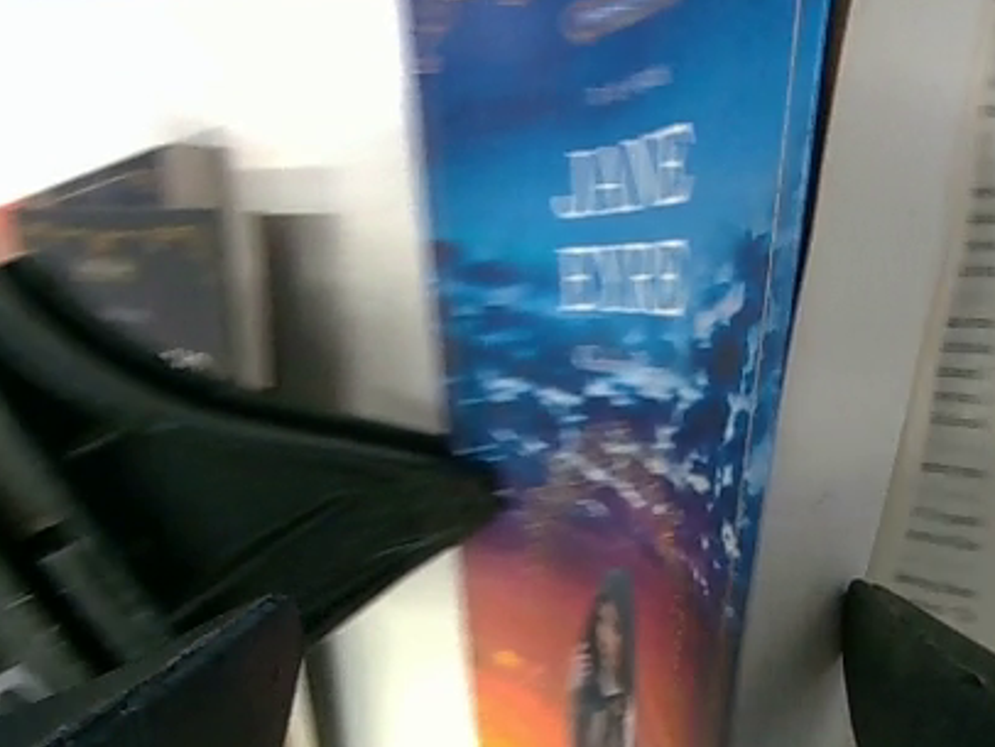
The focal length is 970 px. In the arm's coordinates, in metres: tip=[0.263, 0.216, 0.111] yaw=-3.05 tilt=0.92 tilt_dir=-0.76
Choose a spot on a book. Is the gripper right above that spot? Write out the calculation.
Book: at (621, 62)
Going straight down, the gripper lands at: (820, 507)
Offset right in the picture ≈ -0.021 m
Offset up in the picture ≈ 0.087 m
Picture right, in the arm's axes = (cos(yaw), sin(yaw)) = (cos(-3.05), sin(-3.05)) = (-0.996, -0.091)
Picture up, in the arm's axes = (-sin(yaw), cos(yaw)) = (0.091, -0.996)
Move = offset right × picture right + offset up × picture up = -0.021 × (-0.996, -0.091) + 0.087 × (0.091, -0.996) = (0.029, -0.085) m
New position = tip + move = (0.263, 0.216) + (0.029, -0.085) = (0.292, 0.131) m
Distance to move = √(0.029² + (-0.085)²) = 0.090 m
Lined up (within 0.02 m)? 0.090 ≥ 0.02, so no
